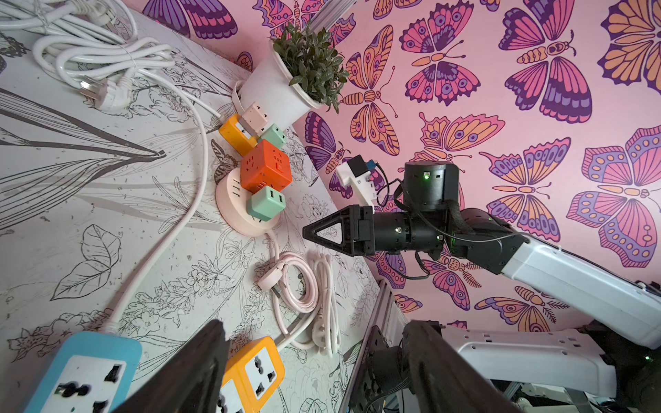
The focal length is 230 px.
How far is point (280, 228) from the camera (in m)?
0.43
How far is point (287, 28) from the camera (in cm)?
43.8
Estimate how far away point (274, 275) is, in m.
0.32
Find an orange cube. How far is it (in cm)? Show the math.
Location: (265, 164)
Opposite edges: (241, 168), (290, 163)
Size in the image = √((290 - 241)² + (168 - 163)²) = 49 px
Physical size ≈ 7.8 cm
Distance from the camera = focal length · physical size / size in the image = 230 · 7.8 / 49 = 36.6 cm
